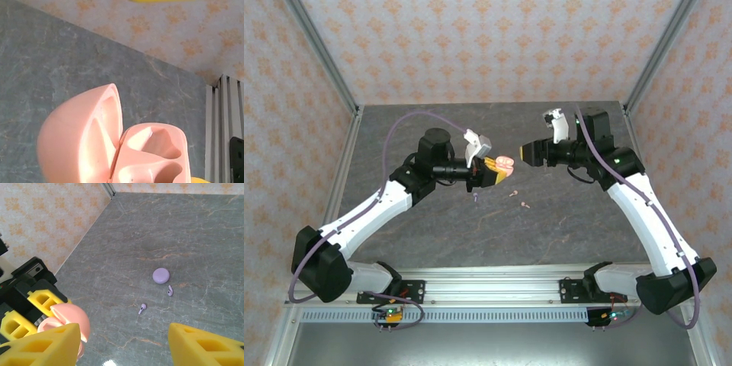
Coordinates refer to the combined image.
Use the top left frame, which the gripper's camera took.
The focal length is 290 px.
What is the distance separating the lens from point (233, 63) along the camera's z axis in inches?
27.61

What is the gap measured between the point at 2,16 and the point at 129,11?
27.7 cm

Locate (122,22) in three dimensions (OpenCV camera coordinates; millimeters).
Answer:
(1, -169, 713)

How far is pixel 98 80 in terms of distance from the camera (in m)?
0.569

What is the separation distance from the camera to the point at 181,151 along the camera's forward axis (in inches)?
3.23

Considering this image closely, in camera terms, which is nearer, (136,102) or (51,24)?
(136,102)

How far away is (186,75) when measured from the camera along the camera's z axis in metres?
0.673

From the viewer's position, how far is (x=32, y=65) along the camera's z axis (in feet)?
1.785

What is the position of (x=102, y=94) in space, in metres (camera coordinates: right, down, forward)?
(-0.005, 0.001, 0.077)

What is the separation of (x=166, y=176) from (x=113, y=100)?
27mm

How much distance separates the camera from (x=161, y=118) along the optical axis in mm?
545

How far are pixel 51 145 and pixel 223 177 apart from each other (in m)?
0.483

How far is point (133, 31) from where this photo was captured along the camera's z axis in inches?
28.33

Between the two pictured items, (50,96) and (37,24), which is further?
(37,24)

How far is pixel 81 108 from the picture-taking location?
0.231ft

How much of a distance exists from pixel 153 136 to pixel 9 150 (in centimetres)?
36.2

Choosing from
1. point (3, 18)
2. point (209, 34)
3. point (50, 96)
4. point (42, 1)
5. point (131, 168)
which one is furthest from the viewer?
point (42, 1)
